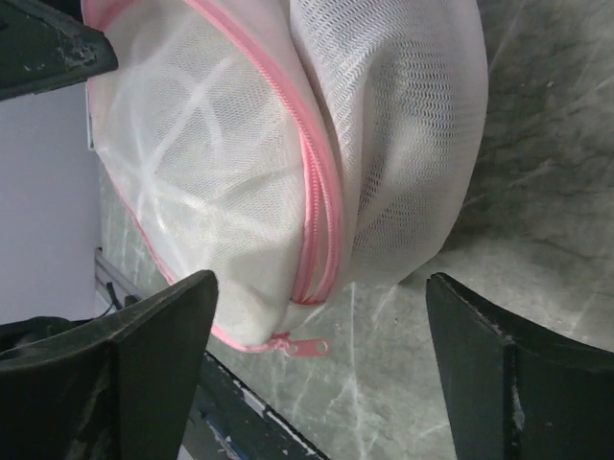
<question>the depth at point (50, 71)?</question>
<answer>The depth is 164 mm.</answer>
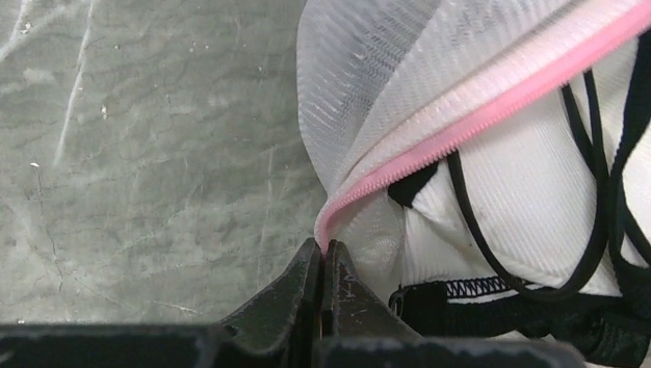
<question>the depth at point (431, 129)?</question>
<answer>The depth is 113 mm.</answer>
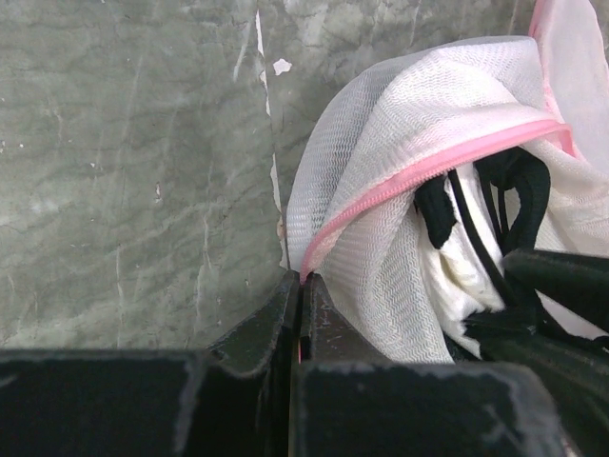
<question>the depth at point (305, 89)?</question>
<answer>The depth is 182 mm.</answer>
